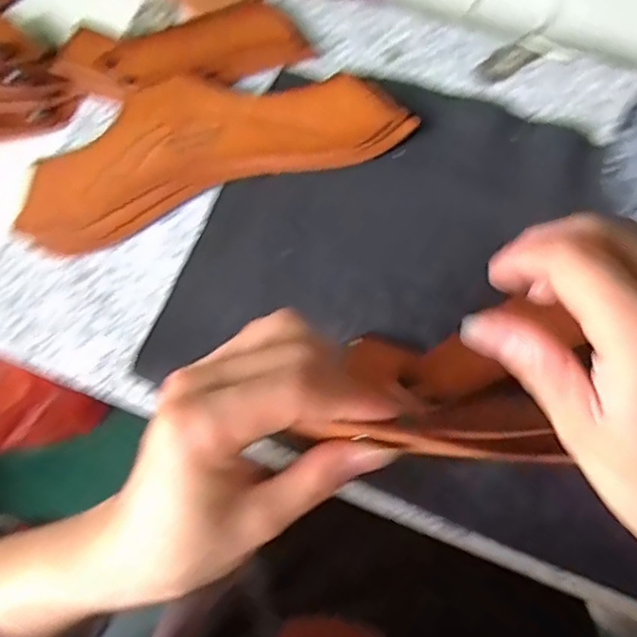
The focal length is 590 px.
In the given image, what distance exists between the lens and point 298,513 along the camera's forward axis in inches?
8.17

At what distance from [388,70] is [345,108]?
0.164ft

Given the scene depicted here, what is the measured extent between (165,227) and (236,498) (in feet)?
0.72

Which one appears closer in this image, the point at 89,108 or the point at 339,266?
the point at 339,266

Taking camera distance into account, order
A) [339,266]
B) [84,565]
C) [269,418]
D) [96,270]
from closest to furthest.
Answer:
[269,418] → [84,565] → [339,266] → [96,270]

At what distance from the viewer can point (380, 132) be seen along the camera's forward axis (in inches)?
13.93

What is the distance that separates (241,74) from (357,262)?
6.11 inches

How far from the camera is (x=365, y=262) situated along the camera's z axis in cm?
34.5

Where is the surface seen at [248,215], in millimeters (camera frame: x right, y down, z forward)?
(-40, -61, 364)

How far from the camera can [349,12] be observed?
40.1 cm

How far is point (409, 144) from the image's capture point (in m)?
0.35

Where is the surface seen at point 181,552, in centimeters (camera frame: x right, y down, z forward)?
(-4.4, 7.8, 20.3)

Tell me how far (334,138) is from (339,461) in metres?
0.21

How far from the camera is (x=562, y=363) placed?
0.586ft

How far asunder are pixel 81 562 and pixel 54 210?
23.2 cm

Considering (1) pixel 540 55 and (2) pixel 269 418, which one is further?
(1) pixel 540 55

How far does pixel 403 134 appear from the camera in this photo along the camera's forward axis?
0.35m

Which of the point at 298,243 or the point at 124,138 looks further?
the point at 124,138

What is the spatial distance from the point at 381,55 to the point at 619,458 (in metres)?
0.31

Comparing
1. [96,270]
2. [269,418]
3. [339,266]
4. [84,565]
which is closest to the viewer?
[269,418]

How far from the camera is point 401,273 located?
341mm

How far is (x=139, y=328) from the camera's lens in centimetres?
36.2

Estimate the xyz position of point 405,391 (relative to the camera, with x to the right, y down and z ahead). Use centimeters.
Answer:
(4.5, 3.7, 29.6)
